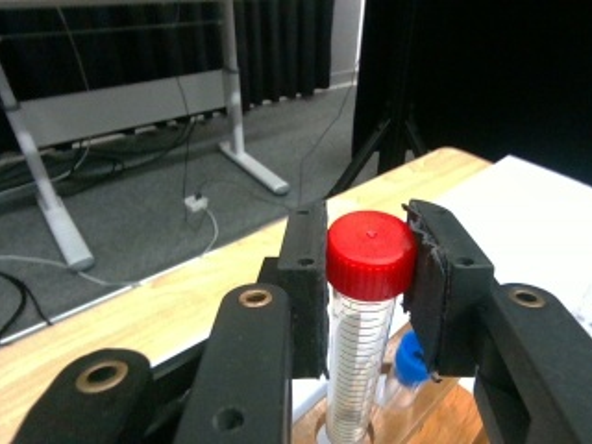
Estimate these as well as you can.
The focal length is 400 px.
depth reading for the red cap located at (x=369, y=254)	8 centimetres.
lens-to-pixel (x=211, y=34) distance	190 centimetres.
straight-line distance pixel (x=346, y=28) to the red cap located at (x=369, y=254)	269 centimetres.
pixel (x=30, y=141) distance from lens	131 centimetres.
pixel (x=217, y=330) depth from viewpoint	6 centimetres.
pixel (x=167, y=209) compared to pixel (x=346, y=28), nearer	Pixel (x=167, y=209).
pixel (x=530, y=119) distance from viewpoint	105 centimetres.
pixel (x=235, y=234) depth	140 centimetres.
